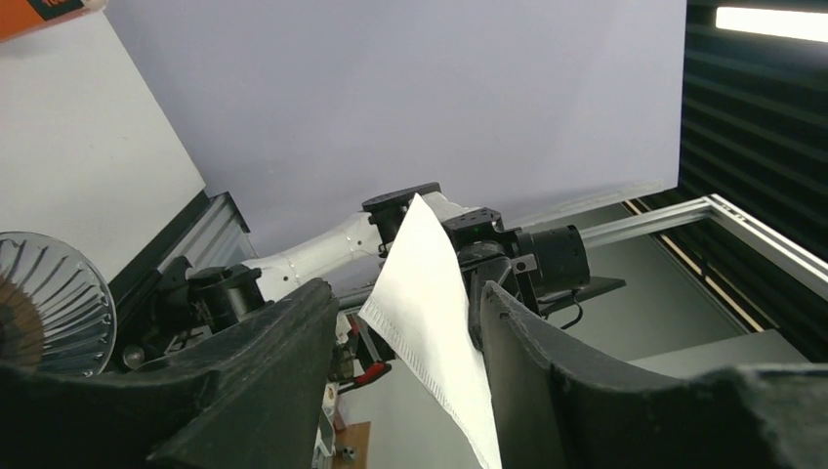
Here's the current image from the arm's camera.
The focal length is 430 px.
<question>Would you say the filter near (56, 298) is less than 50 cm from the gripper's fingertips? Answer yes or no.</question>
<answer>Yes</answer>
